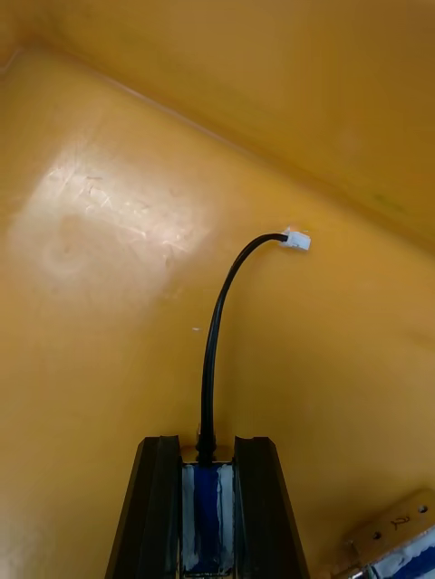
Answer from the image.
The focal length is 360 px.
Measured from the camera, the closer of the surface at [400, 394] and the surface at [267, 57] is the surface at [267, 57].
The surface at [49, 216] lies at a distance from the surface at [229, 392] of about 3.1 inches.
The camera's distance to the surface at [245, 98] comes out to 3.7 inches.
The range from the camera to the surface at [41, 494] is 4.1 inches.
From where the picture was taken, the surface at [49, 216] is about 4.4 inches away.
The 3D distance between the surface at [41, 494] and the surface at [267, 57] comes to 5.2 inches.
